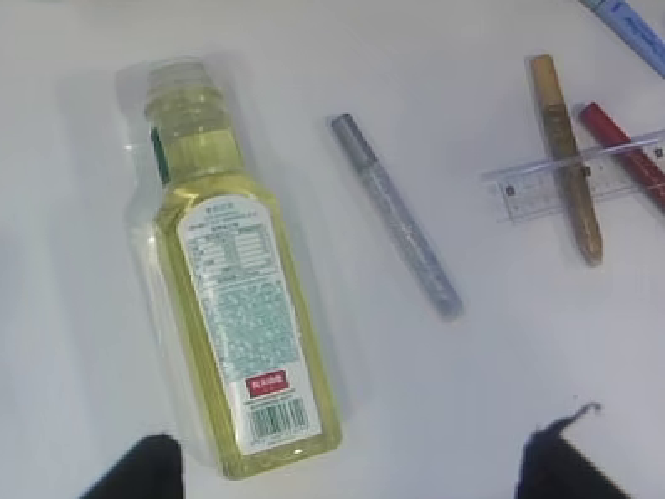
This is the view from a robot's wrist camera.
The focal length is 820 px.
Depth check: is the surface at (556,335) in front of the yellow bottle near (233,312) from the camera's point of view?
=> no
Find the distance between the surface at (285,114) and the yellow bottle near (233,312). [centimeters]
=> 14.0 centimeters
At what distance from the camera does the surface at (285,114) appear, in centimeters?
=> 46.4 centimeters
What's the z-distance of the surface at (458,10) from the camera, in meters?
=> 0.501 meters
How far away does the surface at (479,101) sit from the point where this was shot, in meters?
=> 0.491 meters
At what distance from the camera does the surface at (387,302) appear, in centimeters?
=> 45.4 centimeters
